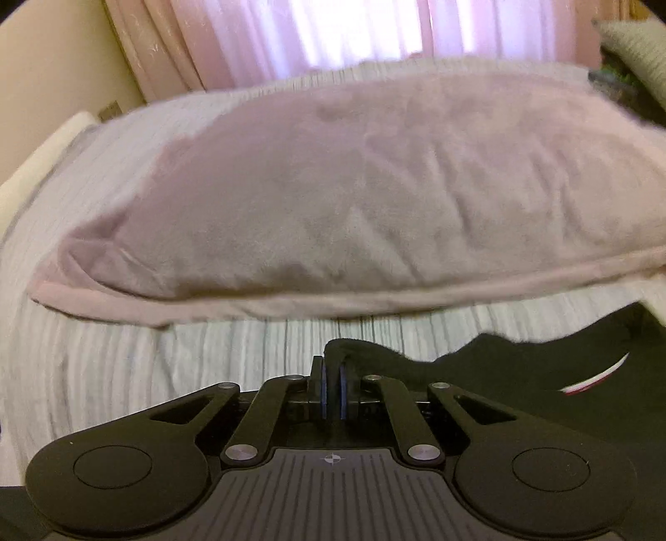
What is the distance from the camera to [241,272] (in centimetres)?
23.4

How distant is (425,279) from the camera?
8.73 inches

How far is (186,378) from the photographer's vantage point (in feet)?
0.708

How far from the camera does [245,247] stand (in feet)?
0.769

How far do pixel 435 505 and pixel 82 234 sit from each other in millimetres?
341

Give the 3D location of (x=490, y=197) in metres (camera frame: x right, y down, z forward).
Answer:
(0.137, -0.081, 0.223)

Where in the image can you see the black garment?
[520, 374]

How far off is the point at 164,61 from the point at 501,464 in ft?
5.446

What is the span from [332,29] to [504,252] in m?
1.425

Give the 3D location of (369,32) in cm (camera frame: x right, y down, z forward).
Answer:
(20.5, -119.1, 103.2)

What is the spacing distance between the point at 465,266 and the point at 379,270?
66mm

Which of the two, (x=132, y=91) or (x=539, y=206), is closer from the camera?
(x=539, y=206)

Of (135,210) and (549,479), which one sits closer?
(549,479)

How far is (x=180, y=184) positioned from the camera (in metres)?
0.257

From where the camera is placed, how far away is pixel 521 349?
0.185 meters

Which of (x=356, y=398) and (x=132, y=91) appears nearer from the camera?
(x=356, y=398)

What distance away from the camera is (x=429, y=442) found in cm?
6.3

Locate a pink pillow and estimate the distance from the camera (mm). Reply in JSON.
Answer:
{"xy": [374, 199], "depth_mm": 232}

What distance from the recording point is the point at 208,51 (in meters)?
1.054
